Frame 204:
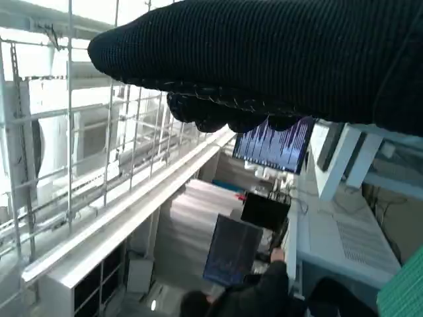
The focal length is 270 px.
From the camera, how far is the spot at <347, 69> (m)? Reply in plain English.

Relative to the camera, the spot at <347, 69> sits at a depth of 0.053 meters.

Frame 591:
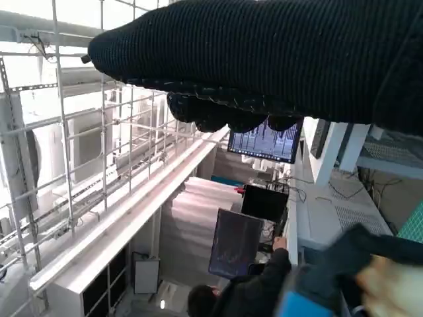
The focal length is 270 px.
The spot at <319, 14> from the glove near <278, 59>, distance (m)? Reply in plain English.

Taking depth into account, the spot at <319, 14> and the glove near <278, 59> are 0.015 meters apart.

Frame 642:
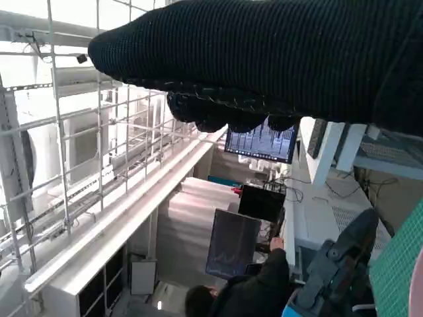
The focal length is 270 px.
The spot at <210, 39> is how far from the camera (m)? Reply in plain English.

Looking through the camera, the spot at <210, 39> is about 0.064 meters away.

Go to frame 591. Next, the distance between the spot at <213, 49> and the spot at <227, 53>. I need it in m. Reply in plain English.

The real-world distance between the spot at <213, 49> and the spot at <227, 53> is approximately 0.004 meters.

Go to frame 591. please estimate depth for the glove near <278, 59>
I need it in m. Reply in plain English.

Along the camera's viewing axis, the glove near <278, 59> is 0.072 meters out.

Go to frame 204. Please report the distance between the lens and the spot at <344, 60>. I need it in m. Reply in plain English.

The spot at <344, 60> sits 0.053 meters from the camera.

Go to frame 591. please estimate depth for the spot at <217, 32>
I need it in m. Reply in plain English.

From the lens, the spot at <217, 32> is about 0.075 meters away.

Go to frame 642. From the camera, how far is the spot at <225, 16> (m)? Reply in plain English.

The spot at <225, 16> appears at a camera distance of 0.063 meters.

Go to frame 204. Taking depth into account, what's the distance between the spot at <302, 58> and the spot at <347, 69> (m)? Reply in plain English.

Straight-line distance, the spot at <302, 58> to the spot at <347, 69>: 0.009 meters.

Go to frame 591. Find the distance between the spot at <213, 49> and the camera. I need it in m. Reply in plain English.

The camera sees the spot at <213, 49> at a depth of 0.076 meters.

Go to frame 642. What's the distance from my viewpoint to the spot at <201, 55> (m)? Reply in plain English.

From where the picture was taken, the spot at <201, 55> is about 0.066 meters away.

